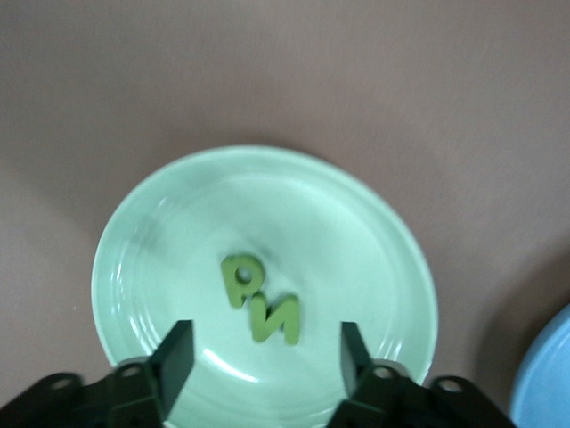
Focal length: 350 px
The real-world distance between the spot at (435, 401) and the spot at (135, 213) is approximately 165 mm.
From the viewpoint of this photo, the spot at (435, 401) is 101 mm away.
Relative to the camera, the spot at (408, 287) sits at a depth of 185 mm.
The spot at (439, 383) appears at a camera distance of 105 mm.
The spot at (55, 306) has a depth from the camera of 243 mm.
